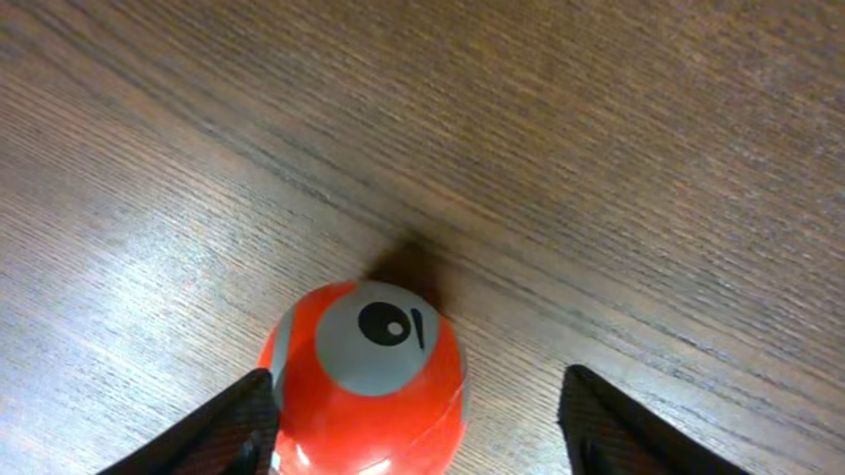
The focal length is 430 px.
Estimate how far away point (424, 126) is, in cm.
12.8
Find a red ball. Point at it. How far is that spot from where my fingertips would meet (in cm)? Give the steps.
Where the fingertips would meet: at (419, 389), depth ≈ 9.5 cm
Red ball: at (362, 355), depth ≈ 9.4 cm
Ahead = object depth - fingertip depth = 9.4 - 9.5 = -0.1 cm
Right of the fingertips ≈ -1.2 cm
Down from the fingertips ≈ -0.8 cm
Total distance = sqrt(ahead^2 + right^2 + down^2) = sqrt((-0.1)^2 + (-1.2)^2 + (-0.8)^2) = 1.4 cm
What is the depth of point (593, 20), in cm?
11.2
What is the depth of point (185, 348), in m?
0.171
